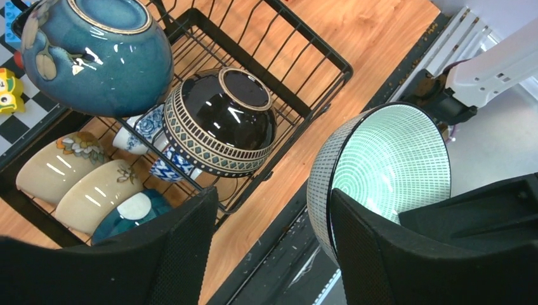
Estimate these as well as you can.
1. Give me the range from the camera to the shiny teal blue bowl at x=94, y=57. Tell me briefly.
Depth: 20.7 cm.
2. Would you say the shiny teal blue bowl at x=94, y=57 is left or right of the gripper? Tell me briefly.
Left!
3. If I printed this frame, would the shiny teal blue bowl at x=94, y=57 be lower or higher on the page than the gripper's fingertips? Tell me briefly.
The shiny teal blue bowl at x=94, y=57 is higher in the frame.
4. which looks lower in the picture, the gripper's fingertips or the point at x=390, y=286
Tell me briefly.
The point at x=390, y=286 is lower in the picture.
